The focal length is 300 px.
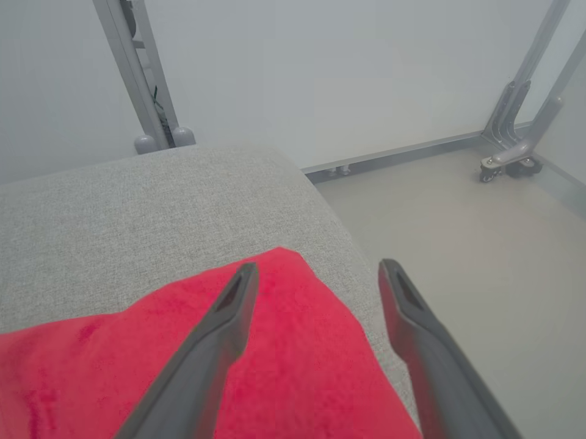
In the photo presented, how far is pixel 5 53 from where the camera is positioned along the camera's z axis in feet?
1.472

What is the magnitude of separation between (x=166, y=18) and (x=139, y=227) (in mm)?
399

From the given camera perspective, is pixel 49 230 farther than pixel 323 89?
No

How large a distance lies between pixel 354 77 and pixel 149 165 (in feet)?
1.669

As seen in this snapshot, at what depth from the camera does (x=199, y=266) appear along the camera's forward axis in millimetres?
253

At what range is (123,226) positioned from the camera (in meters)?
0.280

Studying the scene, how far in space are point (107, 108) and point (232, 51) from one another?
248mm

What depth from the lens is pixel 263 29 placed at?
1.778 feet

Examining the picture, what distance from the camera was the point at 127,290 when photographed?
237 millimetres

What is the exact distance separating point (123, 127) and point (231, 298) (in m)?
0.623

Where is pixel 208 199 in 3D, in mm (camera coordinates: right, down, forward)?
(-85, -20, 311)

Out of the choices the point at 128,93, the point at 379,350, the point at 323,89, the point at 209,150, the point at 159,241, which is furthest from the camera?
the point at 323,89

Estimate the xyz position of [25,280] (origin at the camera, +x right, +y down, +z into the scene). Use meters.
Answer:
(-0.204, 0.047, 0.238)

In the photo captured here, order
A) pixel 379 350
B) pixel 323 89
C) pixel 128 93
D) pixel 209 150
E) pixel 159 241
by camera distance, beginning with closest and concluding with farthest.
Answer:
pixel 379 350 → pixel 159 241 → pixel 209 150 → pixel 128 93 → pixel 323 89

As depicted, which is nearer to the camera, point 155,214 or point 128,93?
point 155,214

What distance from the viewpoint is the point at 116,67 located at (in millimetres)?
523

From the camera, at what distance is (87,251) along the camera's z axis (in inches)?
10.20

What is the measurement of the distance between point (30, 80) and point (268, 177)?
446 millimetres

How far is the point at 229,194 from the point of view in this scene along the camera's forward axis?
1.042 ft

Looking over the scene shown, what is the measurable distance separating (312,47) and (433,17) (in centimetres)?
28.5

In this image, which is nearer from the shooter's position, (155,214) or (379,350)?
(379,350)

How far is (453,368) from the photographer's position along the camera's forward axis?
60mm

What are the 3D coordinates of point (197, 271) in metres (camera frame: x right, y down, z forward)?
(-0.077, 0.042, 0.249)
